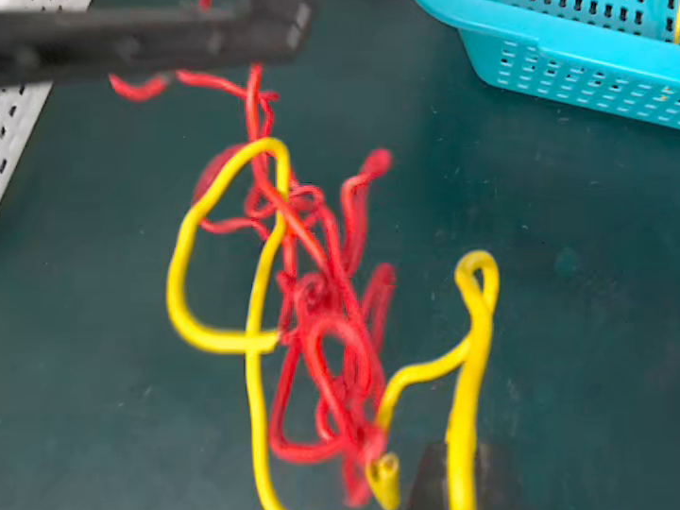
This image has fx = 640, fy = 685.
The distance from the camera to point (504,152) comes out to 31.8 centimetres.
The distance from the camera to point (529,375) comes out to 29.1 centimetres.
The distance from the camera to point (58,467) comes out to 30.7 centimetres.
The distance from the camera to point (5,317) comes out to 32.6 centimetres.
